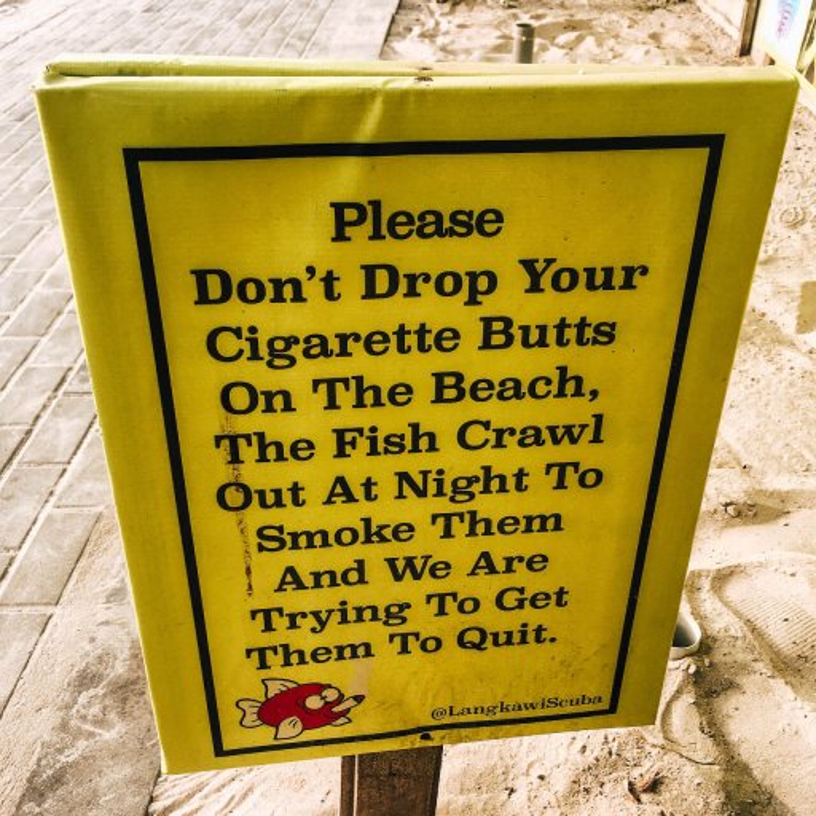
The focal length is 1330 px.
- depth from camera for the black border frame
No need to be exact.
- About 93 centimeters from the camera.
- How wide is the sign board from the gripper's point of view? No need to be exact.
- About 50 centimeters, judging by the image.
- distance from camera to the sign board? No need to be exact.
- Roughly 103 centimeters.
